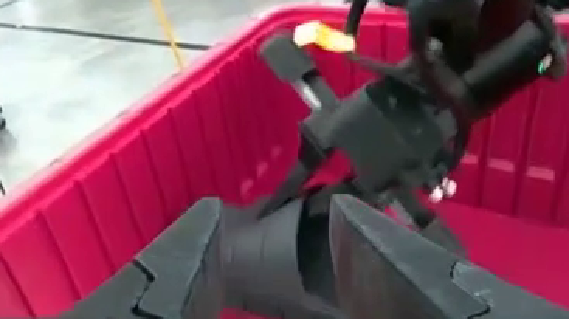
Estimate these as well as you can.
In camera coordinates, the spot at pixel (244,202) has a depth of 0.50 meters.
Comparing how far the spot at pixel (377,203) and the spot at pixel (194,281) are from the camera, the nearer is the spot at pixel (194,281).
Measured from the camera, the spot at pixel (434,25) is 0.26 meters away.
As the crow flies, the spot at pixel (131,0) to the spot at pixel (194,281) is 4.37 meters.
